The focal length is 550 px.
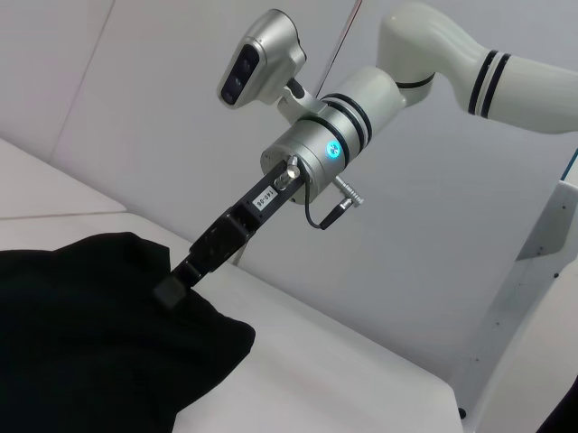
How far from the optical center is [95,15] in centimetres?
89.8

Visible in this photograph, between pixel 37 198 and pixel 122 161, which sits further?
pixel 122 161

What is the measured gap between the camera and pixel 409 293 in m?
0.83

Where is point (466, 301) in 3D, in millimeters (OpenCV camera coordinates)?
(269, 120, 809)

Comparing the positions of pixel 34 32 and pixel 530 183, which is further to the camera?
pixel 34 32

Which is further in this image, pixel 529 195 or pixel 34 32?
pixel 34 32

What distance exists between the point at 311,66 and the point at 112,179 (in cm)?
37.5

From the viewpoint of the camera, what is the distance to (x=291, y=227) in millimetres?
860

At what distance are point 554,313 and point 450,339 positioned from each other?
3.985 feet

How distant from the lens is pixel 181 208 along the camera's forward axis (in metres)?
0.90

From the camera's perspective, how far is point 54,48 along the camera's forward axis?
36.16 inches

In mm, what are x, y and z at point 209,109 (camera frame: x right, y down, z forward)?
(-116, -175, 872)

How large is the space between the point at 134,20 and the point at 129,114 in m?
0.15

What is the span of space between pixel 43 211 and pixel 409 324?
0.54 m

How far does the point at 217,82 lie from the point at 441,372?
21.97 inches

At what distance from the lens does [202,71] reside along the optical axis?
2.848 feet

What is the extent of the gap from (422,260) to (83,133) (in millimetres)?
585

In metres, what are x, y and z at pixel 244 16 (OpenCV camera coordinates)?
(-0.059, -0.311, 0.846)

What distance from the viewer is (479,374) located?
1995mm

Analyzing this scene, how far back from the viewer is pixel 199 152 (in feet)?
2.89

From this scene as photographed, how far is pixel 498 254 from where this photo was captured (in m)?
0.79
